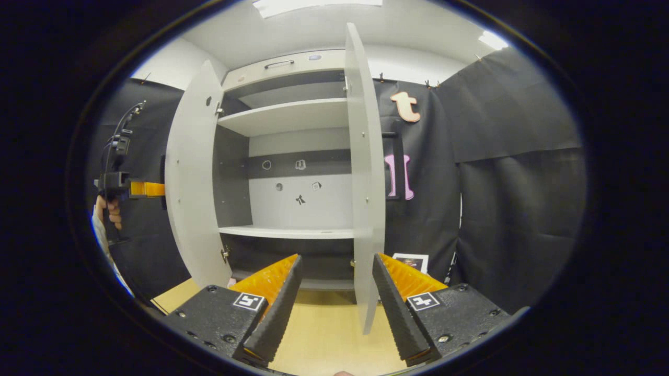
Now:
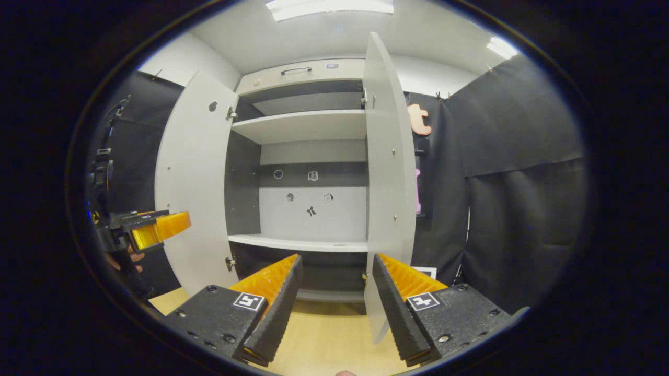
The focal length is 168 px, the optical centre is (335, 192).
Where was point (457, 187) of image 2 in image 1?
[448, 174]
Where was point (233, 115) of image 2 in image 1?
[219, 110]
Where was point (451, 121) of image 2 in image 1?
[441, 109]
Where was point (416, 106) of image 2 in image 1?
[404, 94]
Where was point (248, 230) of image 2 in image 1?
[239, 222]
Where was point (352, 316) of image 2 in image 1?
[344, 305]
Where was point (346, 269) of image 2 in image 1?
[335, 257]
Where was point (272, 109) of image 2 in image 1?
[258, 102]
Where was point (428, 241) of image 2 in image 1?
[420, 227]
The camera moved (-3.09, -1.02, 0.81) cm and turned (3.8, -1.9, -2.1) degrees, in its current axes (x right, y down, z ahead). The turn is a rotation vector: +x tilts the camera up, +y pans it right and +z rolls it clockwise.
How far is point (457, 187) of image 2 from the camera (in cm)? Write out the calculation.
In image 1: (448, 174)
Lens distortion: too large to triangulate
Depth by eye: about 90.1 cm
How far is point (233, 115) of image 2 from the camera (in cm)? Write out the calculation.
In image 1: (219, 110)
Lens distortion: too large to triangulate
Depth by eye: about 45.0 cm
